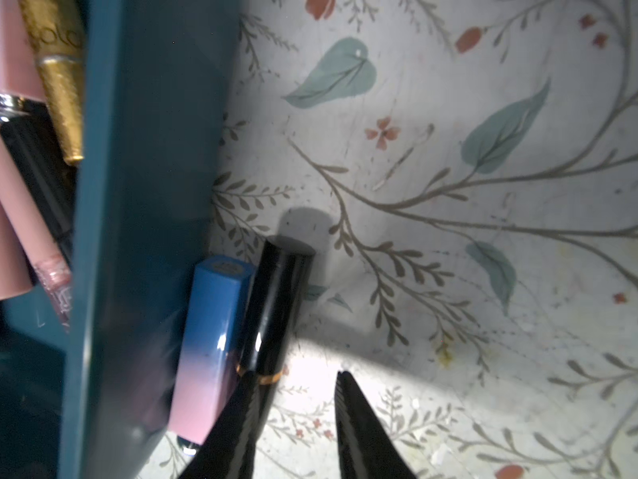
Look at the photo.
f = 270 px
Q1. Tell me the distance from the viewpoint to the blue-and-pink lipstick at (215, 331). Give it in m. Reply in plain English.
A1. The estimated depth of the blue-and-pink lipstick at (215, 331) from the camera is 0.100 m.

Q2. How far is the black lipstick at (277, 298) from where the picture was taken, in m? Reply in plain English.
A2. The distance between the lens and the black lipstick at (277, 298) is 0.097 m.

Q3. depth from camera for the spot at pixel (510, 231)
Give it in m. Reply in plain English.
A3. The spot at pixel (510, 231) lies at roughly 0.100 m from the camera.

